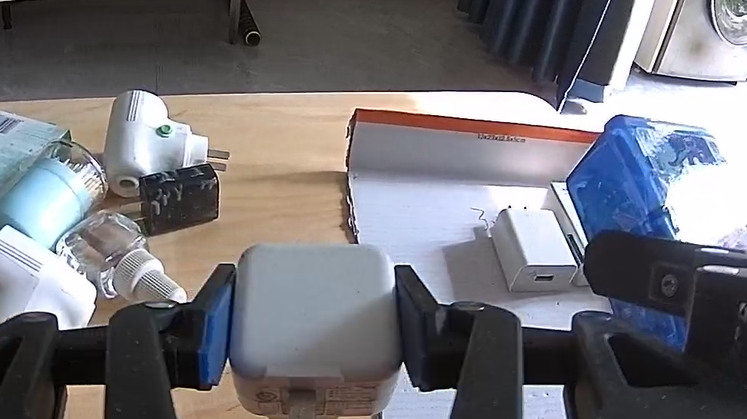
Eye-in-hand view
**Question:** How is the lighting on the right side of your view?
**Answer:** It's very bright there, with strong light washing out parts of the scene.

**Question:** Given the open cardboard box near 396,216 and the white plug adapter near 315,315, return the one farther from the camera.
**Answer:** the open cardboard box

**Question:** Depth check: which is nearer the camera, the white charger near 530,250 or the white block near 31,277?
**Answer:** the white block

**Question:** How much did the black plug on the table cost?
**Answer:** I can't tell from a photo.

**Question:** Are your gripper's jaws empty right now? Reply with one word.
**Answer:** No

